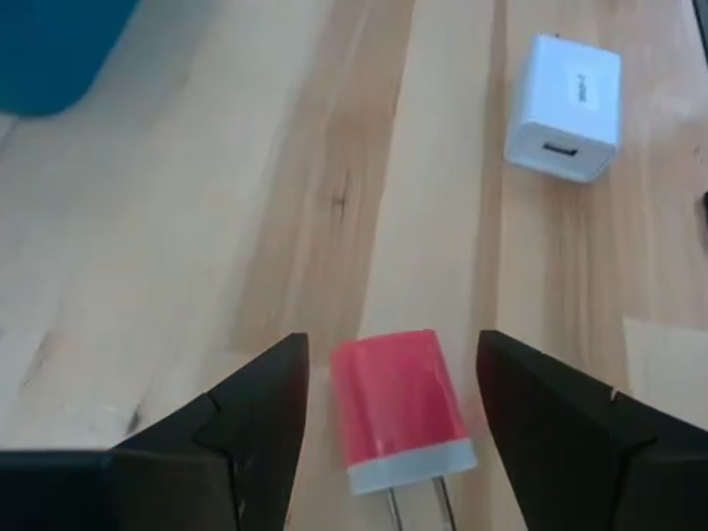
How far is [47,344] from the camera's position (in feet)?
0.471

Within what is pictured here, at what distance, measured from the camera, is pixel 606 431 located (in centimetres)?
6.1

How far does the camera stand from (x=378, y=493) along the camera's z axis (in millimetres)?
135

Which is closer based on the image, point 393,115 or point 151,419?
point 151,419

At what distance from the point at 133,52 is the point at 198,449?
19.7 cm

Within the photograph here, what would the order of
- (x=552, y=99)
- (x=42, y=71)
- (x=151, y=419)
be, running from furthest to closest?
(x=552, y=99), (x=42, y=71), (x=151, y=419)

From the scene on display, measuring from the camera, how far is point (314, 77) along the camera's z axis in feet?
0.680

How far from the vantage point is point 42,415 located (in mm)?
134

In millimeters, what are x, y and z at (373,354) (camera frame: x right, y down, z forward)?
(5, 23, 124)

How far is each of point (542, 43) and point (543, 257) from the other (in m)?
0.091

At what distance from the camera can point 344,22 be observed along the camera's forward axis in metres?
0.226

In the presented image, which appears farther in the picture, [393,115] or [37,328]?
[393,115]

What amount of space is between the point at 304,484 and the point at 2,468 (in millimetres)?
112

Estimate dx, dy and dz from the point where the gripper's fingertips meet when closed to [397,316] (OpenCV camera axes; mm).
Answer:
(4, -3, 52)

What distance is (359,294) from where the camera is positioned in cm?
16.3

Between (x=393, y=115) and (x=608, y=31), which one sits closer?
(x=393, y=115)

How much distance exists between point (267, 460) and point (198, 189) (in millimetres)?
125

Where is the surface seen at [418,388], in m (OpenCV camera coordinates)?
(0.016, 0.031, 0.121)

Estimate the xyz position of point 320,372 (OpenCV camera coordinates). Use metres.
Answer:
(-0.010, 0.033, 0.149)

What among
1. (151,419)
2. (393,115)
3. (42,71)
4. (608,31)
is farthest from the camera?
(608,31)

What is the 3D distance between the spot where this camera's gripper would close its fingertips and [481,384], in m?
0.019

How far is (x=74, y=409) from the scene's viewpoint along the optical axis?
0.136 metres

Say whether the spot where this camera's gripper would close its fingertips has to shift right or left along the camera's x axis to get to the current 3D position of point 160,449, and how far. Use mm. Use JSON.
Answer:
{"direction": "left", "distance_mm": 34}

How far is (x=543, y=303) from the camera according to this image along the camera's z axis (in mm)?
170

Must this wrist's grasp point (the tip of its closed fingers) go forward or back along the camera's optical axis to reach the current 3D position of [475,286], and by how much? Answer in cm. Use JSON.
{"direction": "forward", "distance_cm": 6.1}

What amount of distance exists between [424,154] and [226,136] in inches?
3.11

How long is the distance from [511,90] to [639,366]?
0.427ft
